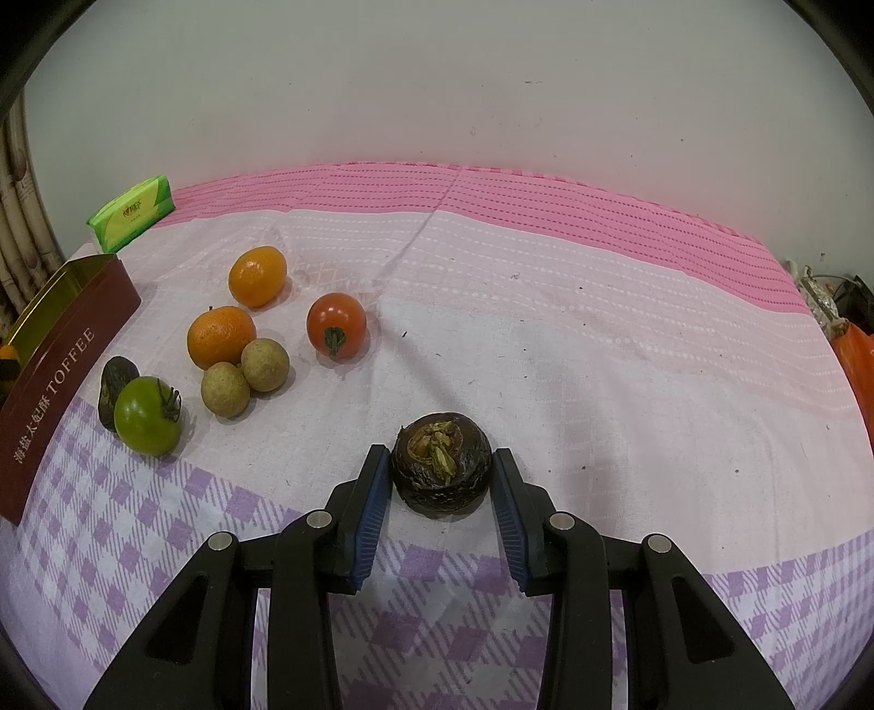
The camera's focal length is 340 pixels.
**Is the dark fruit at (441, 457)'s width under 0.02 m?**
nope

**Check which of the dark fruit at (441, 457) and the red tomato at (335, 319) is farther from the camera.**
Looks like the red tomato.

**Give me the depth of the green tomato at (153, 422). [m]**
Close to 0.107 m.

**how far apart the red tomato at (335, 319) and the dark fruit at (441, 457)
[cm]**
About 7.9 cm, straight-line.

